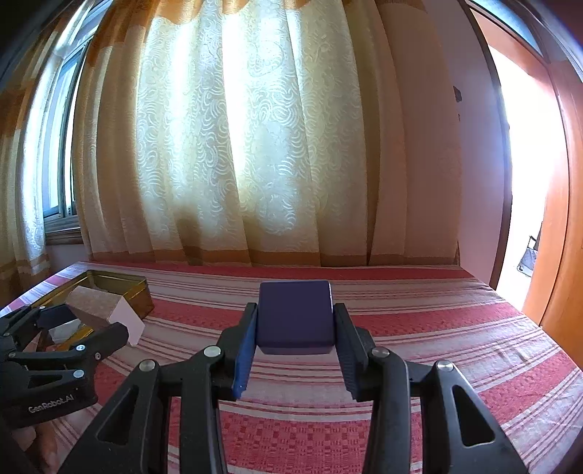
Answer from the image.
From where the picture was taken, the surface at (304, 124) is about 39 centimeters away.
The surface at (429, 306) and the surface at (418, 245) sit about 19 centimeters from each other.
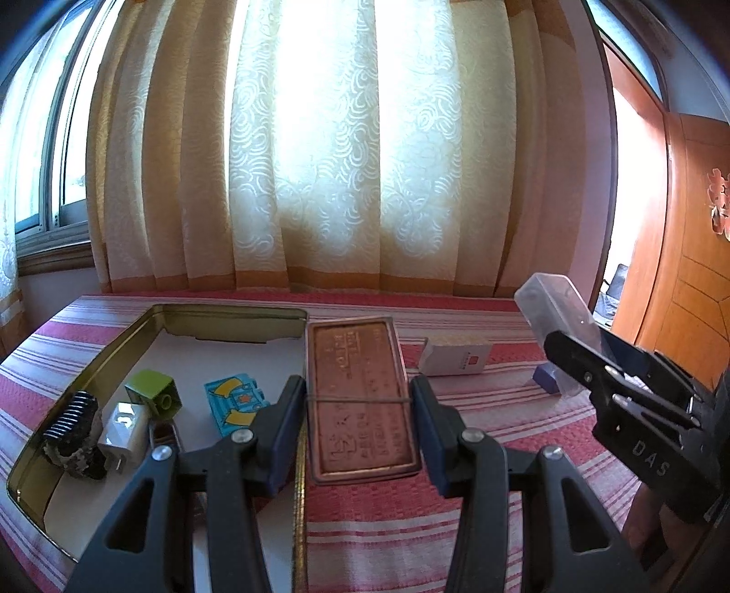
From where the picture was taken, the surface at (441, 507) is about 15 centimeters away.
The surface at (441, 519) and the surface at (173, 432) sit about 20 centimeters from each other.
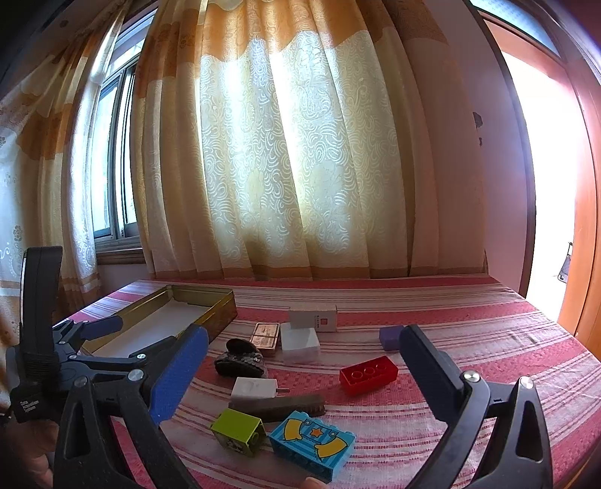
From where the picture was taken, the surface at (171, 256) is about 66 centimeters away.
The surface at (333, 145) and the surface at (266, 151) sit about 16 centimeters from each other.
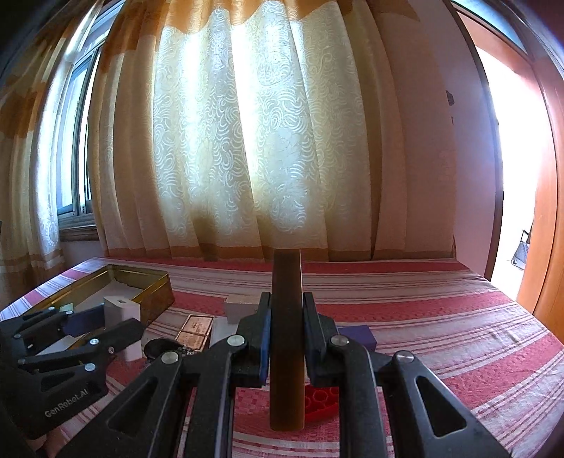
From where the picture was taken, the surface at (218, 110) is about 40 centimeters away.
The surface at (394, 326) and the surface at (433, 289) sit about 16 centimeters from each other.
